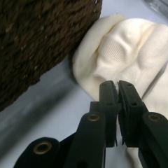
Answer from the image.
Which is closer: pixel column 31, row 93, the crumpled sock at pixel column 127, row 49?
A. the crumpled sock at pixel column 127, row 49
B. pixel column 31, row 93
A.
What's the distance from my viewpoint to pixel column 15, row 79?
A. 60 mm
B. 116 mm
B.
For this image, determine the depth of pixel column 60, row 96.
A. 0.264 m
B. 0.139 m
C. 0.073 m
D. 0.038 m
B.
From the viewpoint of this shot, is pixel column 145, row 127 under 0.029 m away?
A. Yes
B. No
B.
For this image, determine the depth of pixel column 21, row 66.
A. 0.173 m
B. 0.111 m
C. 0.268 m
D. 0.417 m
B.
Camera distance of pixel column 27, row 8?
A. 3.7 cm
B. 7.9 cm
B.
